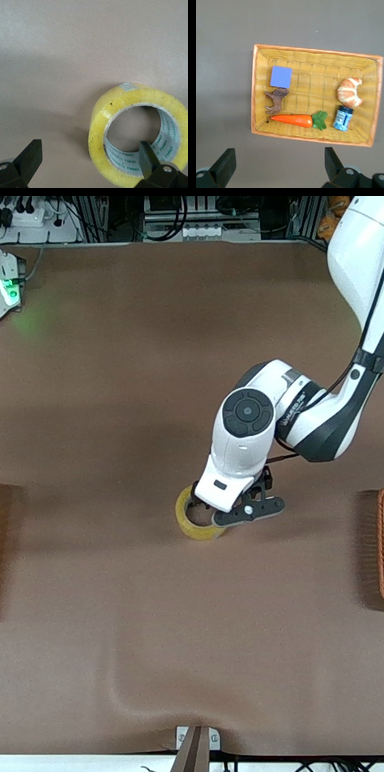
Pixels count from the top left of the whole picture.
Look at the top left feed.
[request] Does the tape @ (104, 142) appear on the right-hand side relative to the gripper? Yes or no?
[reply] Yes
